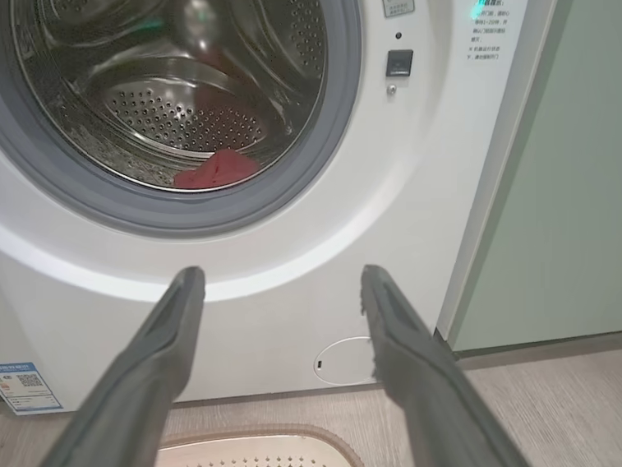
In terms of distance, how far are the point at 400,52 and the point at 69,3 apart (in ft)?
0.924

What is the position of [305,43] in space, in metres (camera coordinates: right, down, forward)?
(-0.005, -0.163, 0.343)

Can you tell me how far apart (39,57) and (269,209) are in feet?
0.821

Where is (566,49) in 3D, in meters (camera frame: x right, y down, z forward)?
(0.226, -0.163, 0.355)

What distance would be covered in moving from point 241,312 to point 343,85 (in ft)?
0.934

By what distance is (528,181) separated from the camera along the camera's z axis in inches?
17.12

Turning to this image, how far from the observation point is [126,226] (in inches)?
16.31

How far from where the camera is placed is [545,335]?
610 millimetres

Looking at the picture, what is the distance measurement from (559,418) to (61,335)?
702 millimetres

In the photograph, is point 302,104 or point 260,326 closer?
point 302,104

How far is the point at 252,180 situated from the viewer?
0.419 m

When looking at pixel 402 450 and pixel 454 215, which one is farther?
pixel 402 450

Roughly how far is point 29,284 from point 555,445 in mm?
711

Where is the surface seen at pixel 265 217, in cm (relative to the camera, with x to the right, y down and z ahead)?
(-4.9, -1.7, 43.8)

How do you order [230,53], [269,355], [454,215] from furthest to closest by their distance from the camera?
[269,355] → [454,215] → [230,53]

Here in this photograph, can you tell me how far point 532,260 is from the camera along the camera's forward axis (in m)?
0.508

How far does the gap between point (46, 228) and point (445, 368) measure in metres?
0.444

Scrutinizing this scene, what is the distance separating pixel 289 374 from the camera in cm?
57.5

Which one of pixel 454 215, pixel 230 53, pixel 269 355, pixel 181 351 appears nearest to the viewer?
pixel 181 351

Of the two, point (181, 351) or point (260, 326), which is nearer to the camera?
point (181, 351)

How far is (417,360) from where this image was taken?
0.074 meters

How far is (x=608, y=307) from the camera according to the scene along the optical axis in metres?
0.595

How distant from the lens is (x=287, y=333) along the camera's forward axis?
521 mm
